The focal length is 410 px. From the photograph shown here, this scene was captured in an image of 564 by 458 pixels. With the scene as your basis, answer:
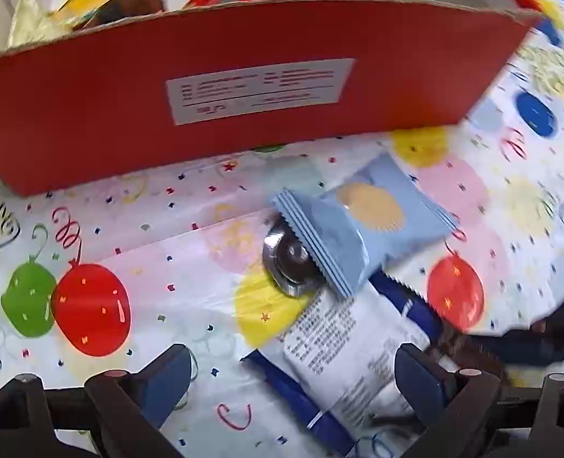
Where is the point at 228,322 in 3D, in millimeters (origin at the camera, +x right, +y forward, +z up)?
(-26, 193, -44)

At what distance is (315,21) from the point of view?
0.140 m

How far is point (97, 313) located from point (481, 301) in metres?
0.205

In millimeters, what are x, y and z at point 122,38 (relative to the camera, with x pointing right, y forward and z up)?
(-55, 124, 67)

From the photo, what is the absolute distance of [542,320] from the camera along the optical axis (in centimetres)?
15.3

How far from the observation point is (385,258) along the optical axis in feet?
0.597

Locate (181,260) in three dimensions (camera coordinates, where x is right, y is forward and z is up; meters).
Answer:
(-0.050, 0.201, -0.015)

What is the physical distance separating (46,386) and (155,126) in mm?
140

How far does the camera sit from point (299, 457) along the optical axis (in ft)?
0.567

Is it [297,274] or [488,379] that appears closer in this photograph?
[488,379]

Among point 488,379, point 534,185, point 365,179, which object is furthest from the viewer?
point 534,185

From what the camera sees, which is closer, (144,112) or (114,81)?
(114,81)

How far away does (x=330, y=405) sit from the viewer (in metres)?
0.170

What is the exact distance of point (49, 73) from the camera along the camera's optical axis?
0.421 ft

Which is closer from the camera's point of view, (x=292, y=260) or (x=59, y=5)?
(x=292, y=260)

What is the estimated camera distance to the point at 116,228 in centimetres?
20.3

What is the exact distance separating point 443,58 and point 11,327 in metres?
0.258

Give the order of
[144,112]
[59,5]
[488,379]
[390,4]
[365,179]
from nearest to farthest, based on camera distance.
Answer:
[488,379] < [390,4] < [144,112] < [365,179] < [59,5]

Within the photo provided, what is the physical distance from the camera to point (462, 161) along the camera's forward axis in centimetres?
24.1

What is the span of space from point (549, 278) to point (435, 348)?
0.107 metres

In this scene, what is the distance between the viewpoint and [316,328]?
0.180 meters

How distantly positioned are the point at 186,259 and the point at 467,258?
154 mm
